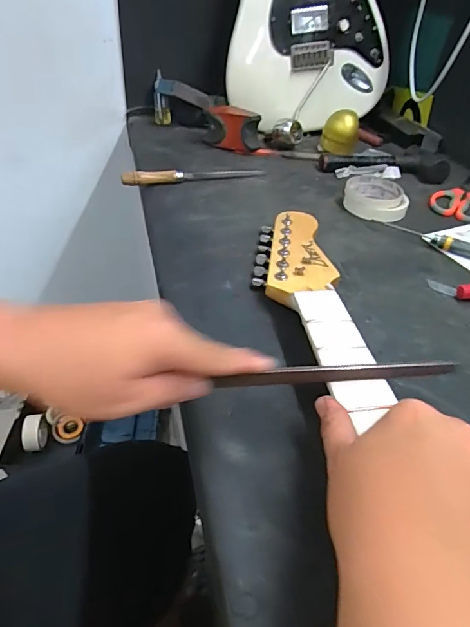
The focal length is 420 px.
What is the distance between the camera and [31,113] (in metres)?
1.07

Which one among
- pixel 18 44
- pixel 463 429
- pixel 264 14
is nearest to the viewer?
pixel 463 429

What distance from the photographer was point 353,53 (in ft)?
2.63

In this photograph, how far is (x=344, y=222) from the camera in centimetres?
60.8

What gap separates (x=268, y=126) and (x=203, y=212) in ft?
1.21

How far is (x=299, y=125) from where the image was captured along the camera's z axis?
0.80 metres

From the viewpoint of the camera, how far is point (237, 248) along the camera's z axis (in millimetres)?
529

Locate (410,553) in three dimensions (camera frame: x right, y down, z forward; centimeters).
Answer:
(8.1, 11.0, 19.4)

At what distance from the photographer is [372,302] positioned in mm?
460

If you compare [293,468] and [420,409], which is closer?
[420,409]

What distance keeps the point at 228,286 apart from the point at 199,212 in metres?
0.17

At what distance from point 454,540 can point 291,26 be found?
850 millimetres

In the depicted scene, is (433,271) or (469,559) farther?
(433,271)

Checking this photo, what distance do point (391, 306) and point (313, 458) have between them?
214 mm

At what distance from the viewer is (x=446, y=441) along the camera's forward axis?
22.4cm

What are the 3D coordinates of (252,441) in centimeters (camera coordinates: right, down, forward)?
(1.3, 9.8, 32.1)

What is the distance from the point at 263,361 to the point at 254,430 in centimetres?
6.0

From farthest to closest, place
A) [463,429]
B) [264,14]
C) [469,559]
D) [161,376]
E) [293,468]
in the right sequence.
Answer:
[264,14] > [293,468] > [161,376] > [463,429] > [469,559]

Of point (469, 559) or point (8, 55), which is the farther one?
point (8, 55)

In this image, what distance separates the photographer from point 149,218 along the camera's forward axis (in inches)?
22.86

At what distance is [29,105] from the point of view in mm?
1050

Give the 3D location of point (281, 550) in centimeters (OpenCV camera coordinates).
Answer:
(2.9, 14.7, 26.2)

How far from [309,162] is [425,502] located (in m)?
0.66
